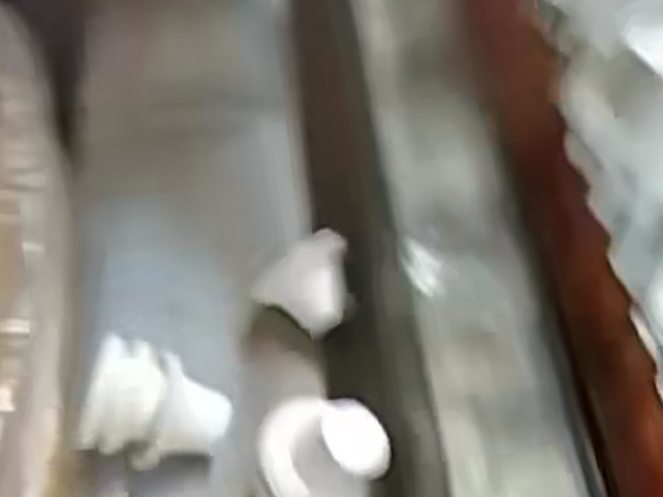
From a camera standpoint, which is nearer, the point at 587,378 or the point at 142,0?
the point at 587,378

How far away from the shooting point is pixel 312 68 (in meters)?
1.554

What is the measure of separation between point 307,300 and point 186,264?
0.398 meters

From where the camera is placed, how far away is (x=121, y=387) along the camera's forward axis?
2.859 ft

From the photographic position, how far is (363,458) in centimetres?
80.3

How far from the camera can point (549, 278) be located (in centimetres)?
80.1

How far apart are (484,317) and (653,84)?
242 mm

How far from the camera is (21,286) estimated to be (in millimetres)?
763

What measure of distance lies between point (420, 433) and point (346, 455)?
56mm

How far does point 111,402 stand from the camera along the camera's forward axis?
2.869 feet

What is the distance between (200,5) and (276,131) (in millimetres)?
302

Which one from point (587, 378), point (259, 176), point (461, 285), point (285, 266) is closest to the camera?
point (587, 378)

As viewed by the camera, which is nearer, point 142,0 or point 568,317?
point 568,317

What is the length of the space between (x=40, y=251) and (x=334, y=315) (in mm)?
284

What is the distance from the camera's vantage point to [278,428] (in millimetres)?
834

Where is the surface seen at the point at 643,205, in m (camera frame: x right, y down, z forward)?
(0.180, -0.025, 0.663)

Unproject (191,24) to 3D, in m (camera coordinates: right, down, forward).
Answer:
(-0.187, -0.300, 1.481)

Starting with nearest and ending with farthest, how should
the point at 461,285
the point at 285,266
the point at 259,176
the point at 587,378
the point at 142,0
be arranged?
the point at 587,378 → the point at 461,285 → the point at 285,266 → the point at 259,176 → the point at 142,0

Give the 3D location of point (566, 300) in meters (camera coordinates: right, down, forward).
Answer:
(0.159, 0.036, 0.770)

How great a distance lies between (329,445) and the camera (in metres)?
0.810

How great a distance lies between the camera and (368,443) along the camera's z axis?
0.800 metres

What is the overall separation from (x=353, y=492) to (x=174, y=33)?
855 mm
